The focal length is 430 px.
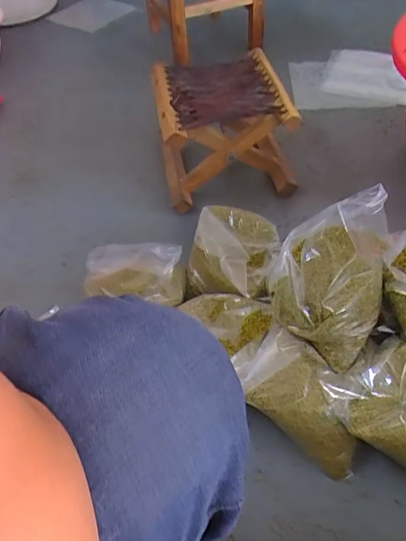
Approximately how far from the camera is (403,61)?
775 millimetres

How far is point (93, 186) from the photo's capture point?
0.913m

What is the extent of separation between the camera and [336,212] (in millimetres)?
526

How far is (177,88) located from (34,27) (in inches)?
35.86

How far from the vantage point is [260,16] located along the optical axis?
1216mm

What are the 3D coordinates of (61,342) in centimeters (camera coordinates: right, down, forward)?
(-7.1, 3.6, 21.8)

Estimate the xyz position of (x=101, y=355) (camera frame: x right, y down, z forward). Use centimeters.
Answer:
(-4.9, 4.1, 21.1)

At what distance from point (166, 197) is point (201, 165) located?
0.318ft

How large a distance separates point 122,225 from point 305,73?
705 millimetres

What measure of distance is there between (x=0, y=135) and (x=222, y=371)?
981 mm

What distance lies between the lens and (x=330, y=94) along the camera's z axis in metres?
1.129

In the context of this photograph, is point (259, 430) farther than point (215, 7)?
No

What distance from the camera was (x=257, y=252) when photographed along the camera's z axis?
68.8cm

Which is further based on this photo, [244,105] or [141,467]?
[244,105]

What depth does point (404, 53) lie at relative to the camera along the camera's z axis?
2.548 feet

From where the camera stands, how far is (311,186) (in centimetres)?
90.8

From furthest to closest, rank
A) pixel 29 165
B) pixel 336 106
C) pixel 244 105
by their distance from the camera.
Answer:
pixel 336 106 > pixel 29 165 > pixel 244 105

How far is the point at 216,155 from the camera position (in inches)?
32.79

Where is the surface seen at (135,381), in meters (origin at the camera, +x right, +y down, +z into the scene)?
(-0.032, 0.052, 0.206)

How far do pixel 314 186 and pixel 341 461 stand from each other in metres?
0.551

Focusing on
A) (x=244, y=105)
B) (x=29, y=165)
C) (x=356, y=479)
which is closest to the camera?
(x=356, y=479)

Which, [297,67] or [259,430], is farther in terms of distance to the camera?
[297,67]

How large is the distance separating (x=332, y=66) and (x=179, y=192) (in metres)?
0.657
